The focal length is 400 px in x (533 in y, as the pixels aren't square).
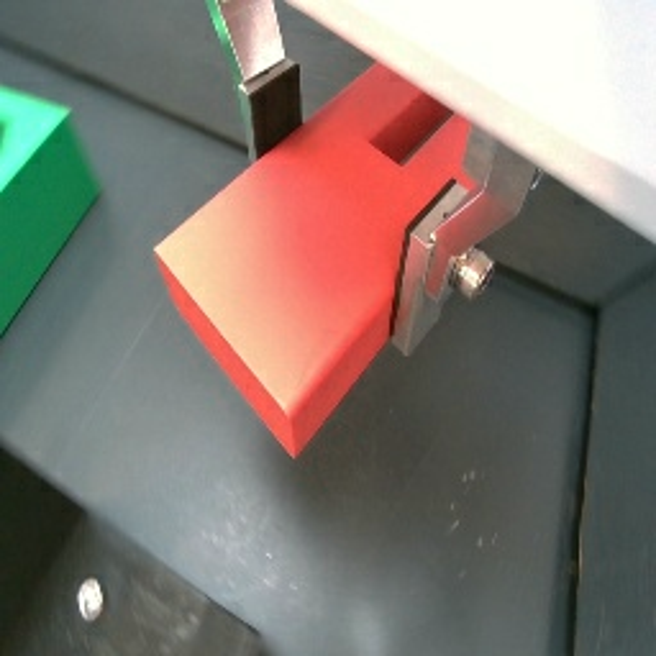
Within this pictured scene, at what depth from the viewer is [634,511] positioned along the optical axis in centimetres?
17.8

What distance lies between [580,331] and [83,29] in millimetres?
420

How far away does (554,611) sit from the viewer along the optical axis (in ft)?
0.599

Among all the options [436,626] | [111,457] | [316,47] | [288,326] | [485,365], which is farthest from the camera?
[316,47]

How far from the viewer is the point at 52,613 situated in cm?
17.3

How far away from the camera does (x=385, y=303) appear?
0.400 feet

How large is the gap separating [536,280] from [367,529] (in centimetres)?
16.1

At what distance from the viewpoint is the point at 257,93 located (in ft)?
0.459

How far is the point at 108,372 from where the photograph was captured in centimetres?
23.0

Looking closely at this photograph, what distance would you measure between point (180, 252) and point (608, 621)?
20.2 cm

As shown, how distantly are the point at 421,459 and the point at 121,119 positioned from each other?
30.6 cm

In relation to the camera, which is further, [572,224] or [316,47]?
[316,47]

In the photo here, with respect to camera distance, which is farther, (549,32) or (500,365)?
(500,365)

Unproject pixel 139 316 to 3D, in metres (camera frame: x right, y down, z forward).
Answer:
(-0.112, -0.005, 0.247)

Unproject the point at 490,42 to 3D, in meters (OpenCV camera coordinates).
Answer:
(0.028, -0.035, 0.064)

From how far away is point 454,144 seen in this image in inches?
5.96

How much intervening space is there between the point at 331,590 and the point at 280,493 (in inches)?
1.67

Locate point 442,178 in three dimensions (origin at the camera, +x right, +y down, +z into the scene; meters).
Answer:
(0.044, -0.040, 0.143)

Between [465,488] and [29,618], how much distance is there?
0.677 feet

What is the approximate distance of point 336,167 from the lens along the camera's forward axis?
146 mm

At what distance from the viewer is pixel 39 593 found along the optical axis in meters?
0.175

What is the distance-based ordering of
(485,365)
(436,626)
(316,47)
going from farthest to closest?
(316,47)
(485,365)
(436,626)

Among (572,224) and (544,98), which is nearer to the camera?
(544,98)
